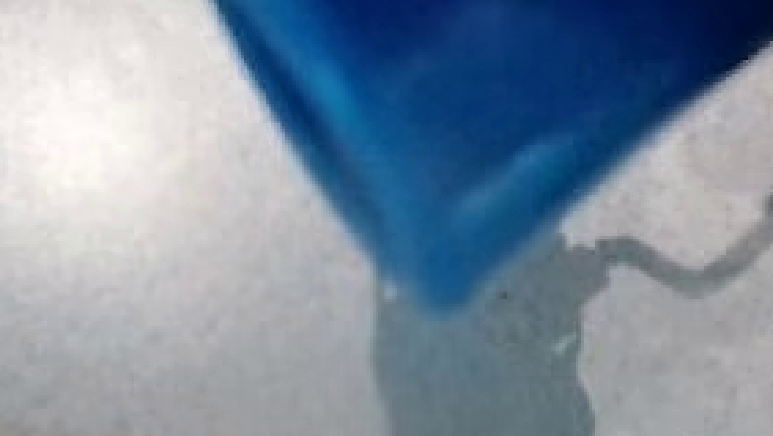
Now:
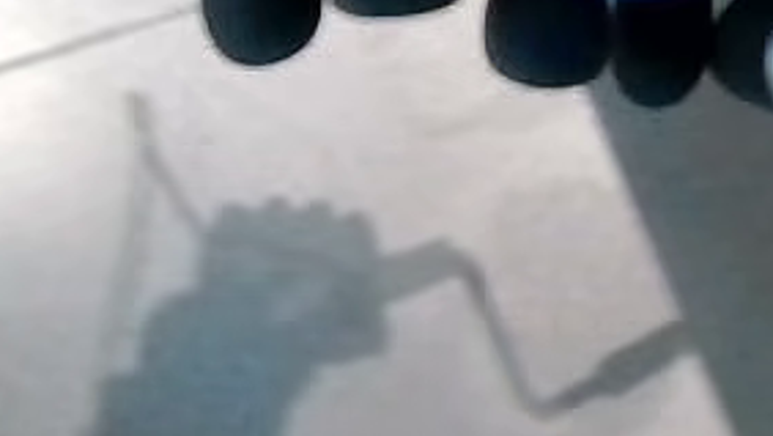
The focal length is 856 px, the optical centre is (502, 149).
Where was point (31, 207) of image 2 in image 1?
[28, 146]
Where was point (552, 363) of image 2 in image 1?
[701, 204]
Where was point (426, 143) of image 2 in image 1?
out of view
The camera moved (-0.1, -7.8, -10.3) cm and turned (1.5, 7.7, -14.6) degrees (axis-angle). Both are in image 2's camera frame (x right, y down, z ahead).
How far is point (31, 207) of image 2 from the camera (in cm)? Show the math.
In image 1: (28, 146)
Lens distortion: small
With the camera's turn undone = (28, 146) rotated by (-1.5, -7.7, 14.6) degrees = (-118, 24)
Shift in y = 24 - 207 = -183 px
Pixels from centre = 24 - 149 = -125 px
Depth = (focal length * move down - pixels from centre * move ahead) / shift = (856 * (-7.8) - (-125) * (-10.3)) / (-183) = (-6676.8 - 1287.5) / (-183) = -7964.3 / (-183) = 43.5 cm
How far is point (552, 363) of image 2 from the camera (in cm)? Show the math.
In image 1: (701, 204)
Lens distortion: small
With the camera's turn undone = (701, 204) rotated by (-1.5, -7.7, 14.6) degrees = (562, 258)
Shift in y = 258 - 363 = -105 px
Pixels from centre = 258 - 149 = 109 px
Depth = (focal length * move down - pixels from centre * move ahead) / shift = (856 * (-7.8) - 109 * (-10.3)) / (-105) = (-6676.8 - (-1122.7)) / (-105) = -5554.1 / (-105) = 52.9 cm
